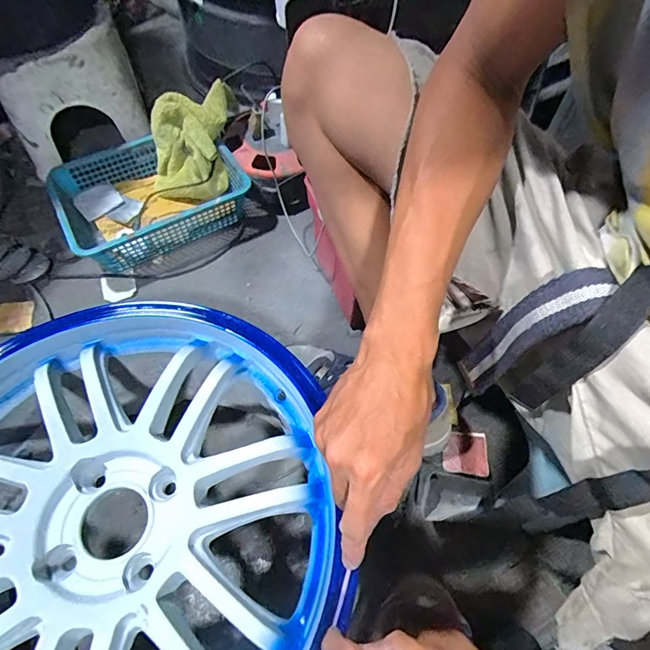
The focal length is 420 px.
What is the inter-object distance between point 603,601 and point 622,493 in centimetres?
9.8

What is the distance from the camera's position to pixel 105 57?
0.69 metres

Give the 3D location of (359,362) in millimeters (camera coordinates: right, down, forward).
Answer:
(27, 29, 324)

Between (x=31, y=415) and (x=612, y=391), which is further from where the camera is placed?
(x=31, y=415)

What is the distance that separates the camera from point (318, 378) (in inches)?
22.57

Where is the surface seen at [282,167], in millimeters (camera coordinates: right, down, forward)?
(-75, -276, 725)

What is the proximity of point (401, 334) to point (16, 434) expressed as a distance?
45.2 cm

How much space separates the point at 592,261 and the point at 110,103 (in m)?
0.78

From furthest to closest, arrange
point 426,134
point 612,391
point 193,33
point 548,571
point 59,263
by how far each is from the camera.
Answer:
point 193,33 → point 59,263 → point 548,571 → point 426,134 → point 612,391

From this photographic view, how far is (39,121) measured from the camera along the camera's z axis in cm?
71.0

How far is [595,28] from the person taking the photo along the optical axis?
24.3 centimetres

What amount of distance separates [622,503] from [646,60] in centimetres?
26.9

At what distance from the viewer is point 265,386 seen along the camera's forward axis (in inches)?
17.85

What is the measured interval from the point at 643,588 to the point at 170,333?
0.46m

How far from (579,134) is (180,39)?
0.88 m

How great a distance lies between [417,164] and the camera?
0.32m

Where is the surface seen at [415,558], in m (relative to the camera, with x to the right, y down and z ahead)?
(0.113, 0.291, 0.518)

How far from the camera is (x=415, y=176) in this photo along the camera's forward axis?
323 mm

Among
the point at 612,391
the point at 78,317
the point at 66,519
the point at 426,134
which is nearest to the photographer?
the point at 612,391

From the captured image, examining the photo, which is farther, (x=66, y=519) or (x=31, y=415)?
(x=31, y=415)

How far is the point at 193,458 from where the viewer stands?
0.40m

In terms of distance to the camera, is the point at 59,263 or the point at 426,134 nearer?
the point at 426,134

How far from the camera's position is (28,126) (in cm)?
71.5
